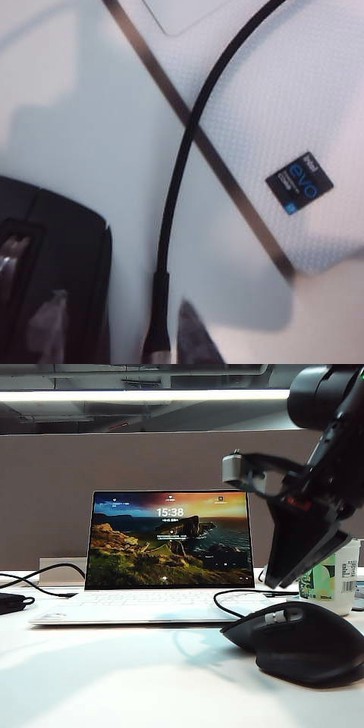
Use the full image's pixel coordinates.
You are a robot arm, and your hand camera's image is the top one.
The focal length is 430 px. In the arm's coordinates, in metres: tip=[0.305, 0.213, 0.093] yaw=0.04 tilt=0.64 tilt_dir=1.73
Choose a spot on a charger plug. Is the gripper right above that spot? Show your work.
Charger plug: at (157, 340)
Where the gripper would land: (148, 258)
Offset right in the picture: about 0.004 m
Offset up in the picture: about -0.024 m
Picture right, in the arm's axes = (cos(yaw), sin(yaw)) = (cos(0.04), sin(0.04)) = (0.999, 0.040)
Picture up, in the arm's axes = (-sin(yaw), cos(yaw)) = (-0.040, 0.999)
Move = offset right * picture right + offset up * picture up = 0.004 * (0.999, 0.040) + (-0.024) * (-0.040, 0.999) = (0.005, -0.024) m
New position = tip + move = (0.305, 0.213) + (0.005, -0.024) = (0.310, 0.189) m
Length of the move = sqrt(0.005^2 + (-0.024)^2) = 0.025 m
Lined up (within 0.02 m)? 0.025 >= 0.02, so no
